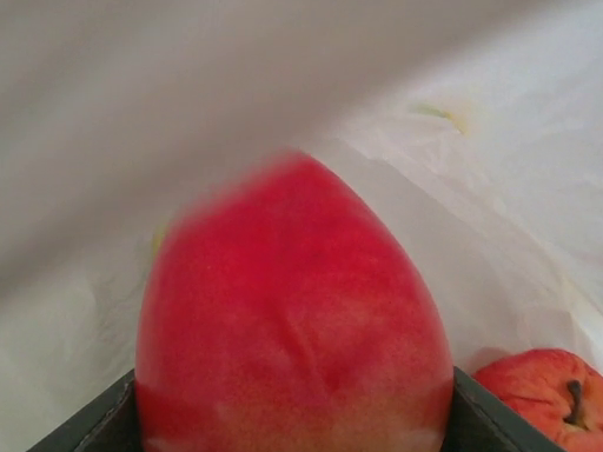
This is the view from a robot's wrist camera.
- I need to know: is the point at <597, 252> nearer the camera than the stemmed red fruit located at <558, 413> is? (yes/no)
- no
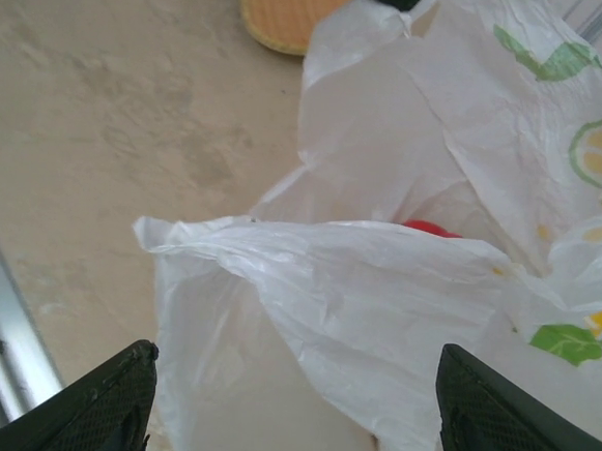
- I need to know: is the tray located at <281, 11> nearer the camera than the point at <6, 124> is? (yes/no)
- no
